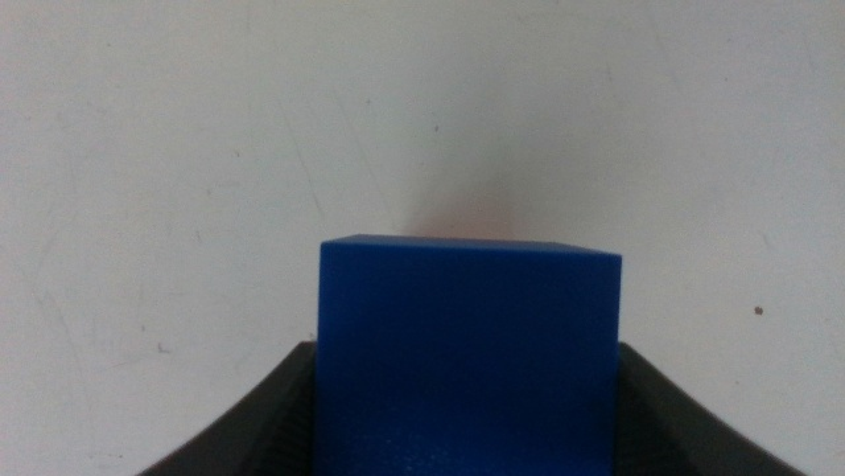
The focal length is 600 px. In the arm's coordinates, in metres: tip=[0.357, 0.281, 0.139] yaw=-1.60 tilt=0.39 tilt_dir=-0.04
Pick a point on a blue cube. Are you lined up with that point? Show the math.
Blue cube: pixel (469, 351)
Going straight down, the gripper lands at: (450, 402)
Offset right in the picture: about 0.002 m
Offset up in the picture: about 0.013 m
Picture right, in the arm's axes = (cos(yaw), sin(yaw)) = (cos(-1.60), sin(-1.60)) = (-0.029, -1.000)
Picture up, in the arm's axes = (-sin(yaw), cos(yaw)) = (1.000, -0.029)
Move = offset right * picture right + offset up * picture up = 0.002 * (-0.029, -1.000) + 0.013 * (1.000, -0.029) = (0.013, -0.002) m
Goal = tip + move = (0.357, 0.281) + (0.013, -0.002) = (0.370, 0.279) m
Distance to move = sqrt(0.013^2 + (-0.002)^2) = 0.013 m
Lined up (within 0.02 m)? 0.013 < 0.02, so yes
